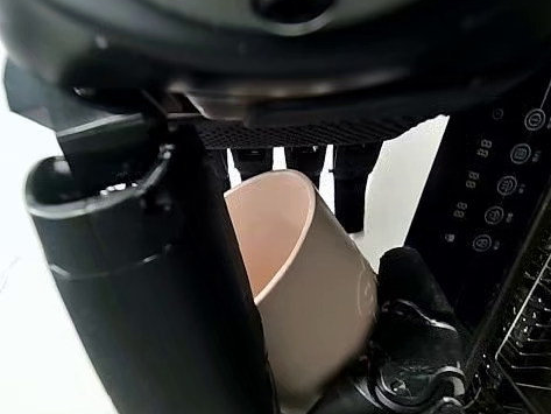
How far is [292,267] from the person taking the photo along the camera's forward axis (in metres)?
0.090

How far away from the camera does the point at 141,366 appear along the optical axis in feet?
0.210

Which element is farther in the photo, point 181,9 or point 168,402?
point 168,402

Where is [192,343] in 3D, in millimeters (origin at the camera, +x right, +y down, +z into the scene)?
(-16, 26, 64)

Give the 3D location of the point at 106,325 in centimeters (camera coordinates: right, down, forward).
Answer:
(-3.1, 2.2, 6.1)

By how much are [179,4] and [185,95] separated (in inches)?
0.55

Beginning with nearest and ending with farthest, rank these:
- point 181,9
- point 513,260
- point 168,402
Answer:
point 181,9 → point 168,402 → point 513,260

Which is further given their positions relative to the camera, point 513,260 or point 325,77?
point 513,260

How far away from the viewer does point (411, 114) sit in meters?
0.061

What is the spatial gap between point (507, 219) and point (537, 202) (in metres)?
0.026

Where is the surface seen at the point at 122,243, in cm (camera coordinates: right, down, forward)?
(-2.5, 0.6, 5.5)

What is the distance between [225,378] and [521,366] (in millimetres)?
454

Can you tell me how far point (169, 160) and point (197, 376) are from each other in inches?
1.66

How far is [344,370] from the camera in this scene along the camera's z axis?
0.096m

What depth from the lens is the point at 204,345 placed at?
6.5cm

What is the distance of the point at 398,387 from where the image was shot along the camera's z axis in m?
0.091

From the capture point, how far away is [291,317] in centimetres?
9.0

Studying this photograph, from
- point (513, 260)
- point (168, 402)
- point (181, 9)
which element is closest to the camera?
point (181, 9)

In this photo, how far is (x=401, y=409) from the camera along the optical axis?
0.089 m

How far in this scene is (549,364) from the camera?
394mm

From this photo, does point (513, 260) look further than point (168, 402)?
Yes

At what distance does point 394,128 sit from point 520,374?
44.6 cm

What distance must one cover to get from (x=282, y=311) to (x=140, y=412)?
39 mm
